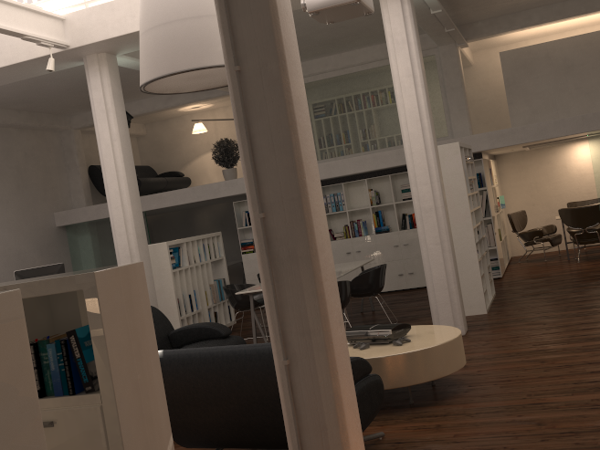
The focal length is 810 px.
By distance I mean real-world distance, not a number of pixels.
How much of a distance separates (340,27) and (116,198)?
5614 millimetres

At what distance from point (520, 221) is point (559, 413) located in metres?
13.1

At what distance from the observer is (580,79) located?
671 inches

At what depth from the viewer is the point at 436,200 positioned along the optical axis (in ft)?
36.6

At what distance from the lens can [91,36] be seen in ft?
38.5

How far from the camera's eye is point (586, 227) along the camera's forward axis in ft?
56.4

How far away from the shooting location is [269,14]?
16.6 feet

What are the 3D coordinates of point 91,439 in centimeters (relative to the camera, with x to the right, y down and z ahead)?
(-111, 114, 426)

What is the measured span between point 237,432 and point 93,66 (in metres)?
7.97

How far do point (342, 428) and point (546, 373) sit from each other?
3.96 m

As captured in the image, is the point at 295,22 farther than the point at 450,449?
Yes

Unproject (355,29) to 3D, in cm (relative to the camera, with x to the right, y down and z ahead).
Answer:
(107, -378, 1569)

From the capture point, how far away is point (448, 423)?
716cm

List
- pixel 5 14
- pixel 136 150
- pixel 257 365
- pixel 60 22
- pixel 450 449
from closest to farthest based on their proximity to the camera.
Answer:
pixel 257 365, pixel 450 449, pixel 5 14, pixel 60 22, pixel 136 150

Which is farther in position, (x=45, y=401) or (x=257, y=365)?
(x=257, y=365)

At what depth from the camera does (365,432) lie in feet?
23.9

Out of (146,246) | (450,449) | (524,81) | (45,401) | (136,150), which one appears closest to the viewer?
(45,401)

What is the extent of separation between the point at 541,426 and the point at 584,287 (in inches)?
305

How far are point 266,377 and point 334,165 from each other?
38.1 feet

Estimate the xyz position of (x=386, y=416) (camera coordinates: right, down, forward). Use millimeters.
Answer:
(815, 1809, 7697)

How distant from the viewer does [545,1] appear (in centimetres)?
1617

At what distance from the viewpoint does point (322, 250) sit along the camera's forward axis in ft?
17.1

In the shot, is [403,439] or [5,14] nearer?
[403,439]
